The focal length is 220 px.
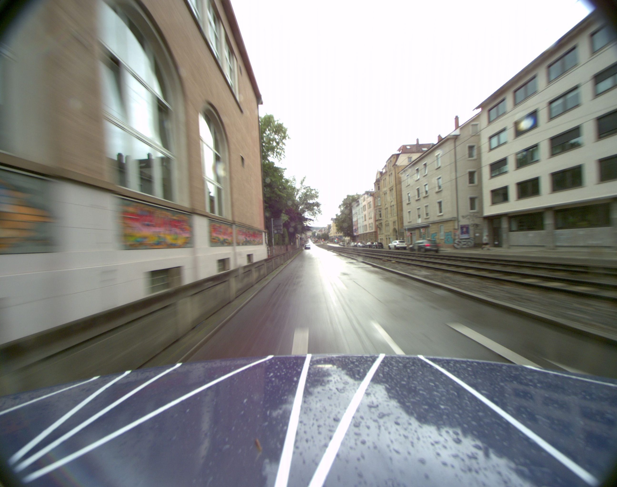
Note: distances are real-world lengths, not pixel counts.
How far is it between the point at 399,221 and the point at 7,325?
48.7 metres

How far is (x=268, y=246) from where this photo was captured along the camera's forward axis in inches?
803

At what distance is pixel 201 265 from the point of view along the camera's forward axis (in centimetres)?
799

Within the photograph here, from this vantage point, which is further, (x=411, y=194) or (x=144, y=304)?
(x=411, y=194)

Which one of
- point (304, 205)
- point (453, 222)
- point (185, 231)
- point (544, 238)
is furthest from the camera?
point (304, 205)

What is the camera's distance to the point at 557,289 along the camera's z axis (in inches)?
252

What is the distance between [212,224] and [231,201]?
286cm

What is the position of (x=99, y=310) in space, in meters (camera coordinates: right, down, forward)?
(-3.99, 1.22, 4.11)

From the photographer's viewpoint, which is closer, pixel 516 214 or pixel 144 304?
pixel 144 304

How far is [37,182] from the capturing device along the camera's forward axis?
337cm

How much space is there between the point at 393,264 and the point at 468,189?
2279 centimetres

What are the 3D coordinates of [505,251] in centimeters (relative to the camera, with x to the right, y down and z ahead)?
(1740, 51, 1927)

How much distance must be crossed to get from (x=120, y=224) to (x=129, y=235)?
0.34 metres

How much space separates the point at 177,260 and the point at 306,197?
130 feet

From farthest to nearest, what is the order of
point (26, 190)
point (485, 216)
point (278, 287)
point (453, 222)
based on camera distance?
point (453, 222) > point (485, 216) > point (278, 287) > point (26, 190)

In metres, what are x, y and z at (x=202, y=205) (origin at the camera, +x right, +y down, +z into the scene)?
(-4.20, -1.57, 8.47)

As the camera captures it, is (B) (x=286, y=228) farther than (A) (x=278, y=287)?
Yes

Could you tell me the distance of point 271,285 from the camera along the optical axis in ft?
29.5

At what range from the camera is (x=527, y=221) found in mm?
22634

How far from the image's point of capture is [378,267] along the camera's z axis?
1273 cm

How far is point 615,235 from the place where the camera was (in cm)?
1460

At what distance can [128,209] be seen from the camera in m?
5.09

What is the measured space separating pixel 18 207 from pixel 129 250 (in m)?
1.99
